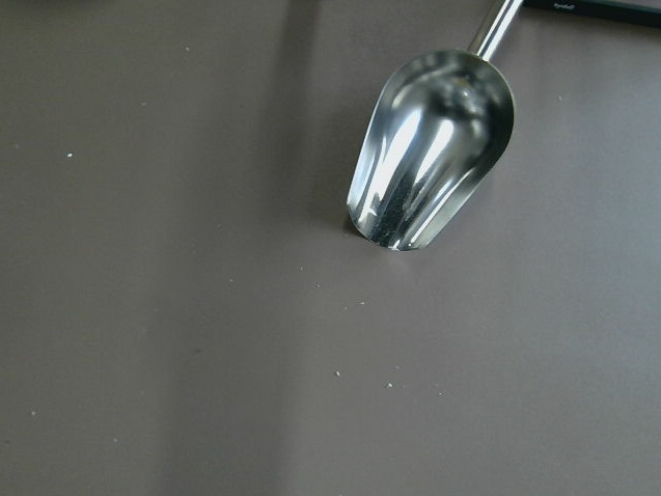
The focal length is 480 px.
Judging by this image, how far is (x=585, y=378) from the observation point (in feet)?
1.185

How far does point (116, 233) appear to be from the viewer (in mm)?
372

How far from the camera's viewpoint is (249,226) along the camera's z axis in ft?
1.223

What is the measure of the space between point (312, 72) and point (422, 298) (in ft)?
0.656

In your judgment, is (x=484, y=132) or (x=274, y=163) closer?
(x=484, y=132)

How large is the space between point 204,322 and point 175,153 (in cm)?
13.5

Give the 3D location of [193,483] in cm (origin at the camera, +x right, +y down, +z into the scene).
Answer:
(-10.1, 17.3, 35.4)

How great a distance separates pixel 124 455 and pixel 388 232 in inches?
10.10

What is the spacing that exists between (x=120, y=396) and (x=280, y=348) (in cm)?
12.5

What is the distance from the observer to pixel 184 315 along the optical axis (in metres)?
0.366

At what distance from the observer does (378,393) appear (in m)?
0.360

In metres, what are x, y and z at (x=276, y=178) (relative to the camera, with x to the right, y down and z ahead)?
(-0.042, -0.054, 0.377)

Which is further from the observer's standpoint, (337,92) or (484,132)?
(337,92)

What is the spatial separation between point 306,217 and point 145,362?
6.45 inches

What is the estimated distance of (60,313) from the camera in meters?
0.366

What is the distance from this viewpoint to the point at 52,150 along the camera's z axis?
1.243 feet

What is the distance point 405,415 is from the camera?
359mm

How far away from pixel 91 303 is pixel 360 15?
312 mm

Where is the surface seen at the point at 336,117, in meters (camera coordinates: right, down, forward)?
(0.005, -0.104, 0.382)

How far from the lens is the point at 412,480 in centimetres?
35.4
